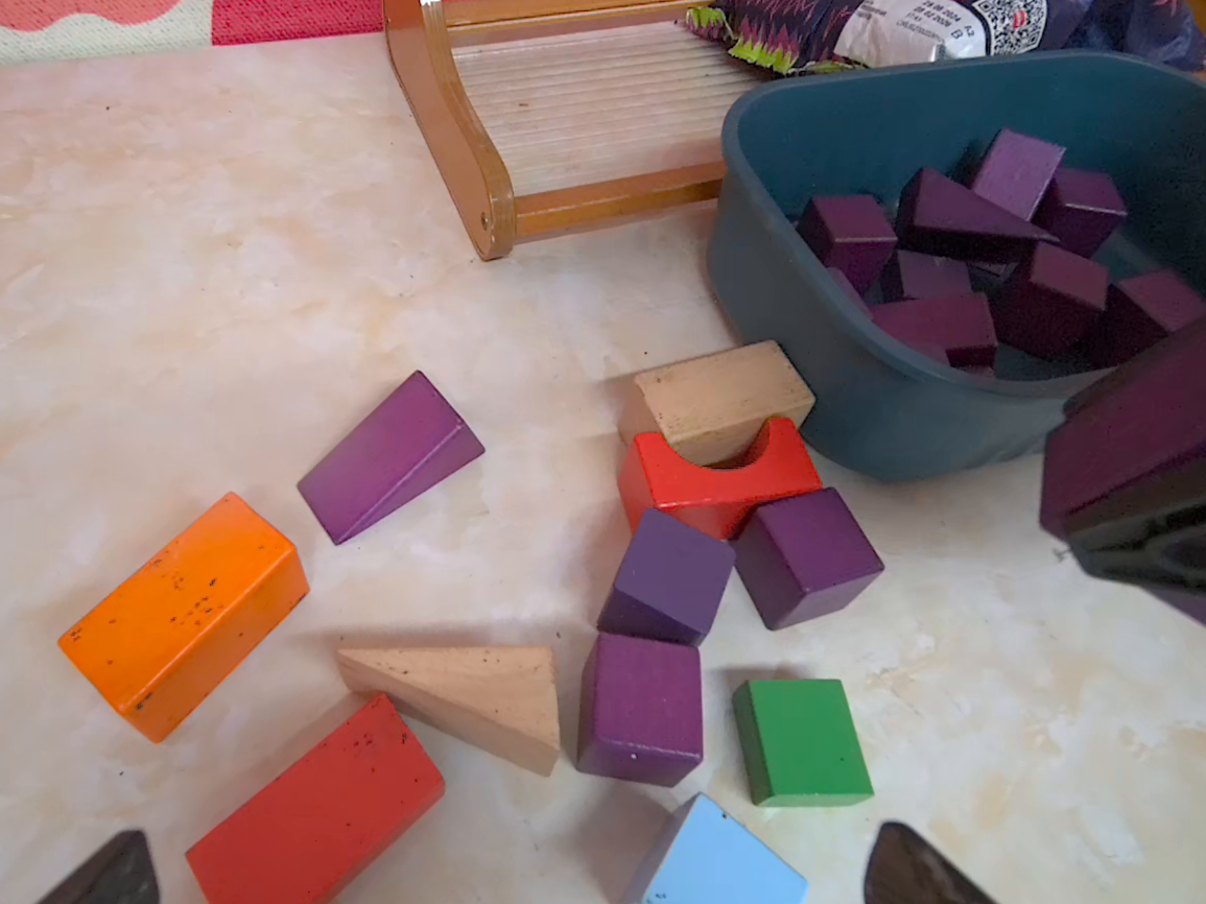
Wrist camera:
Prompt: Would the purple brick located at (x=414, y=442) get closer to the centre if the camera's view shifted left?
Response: Yes

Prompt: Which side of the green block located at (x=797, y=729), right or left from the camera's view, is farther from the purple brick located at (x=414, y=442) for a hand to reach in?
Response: Right

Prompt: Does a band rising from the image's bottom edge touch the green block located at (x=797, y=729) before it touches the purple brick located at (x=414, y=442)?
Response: Yes

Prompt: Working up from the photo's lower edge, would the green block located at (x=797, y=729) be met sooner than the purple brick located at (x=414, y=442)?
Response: Yes

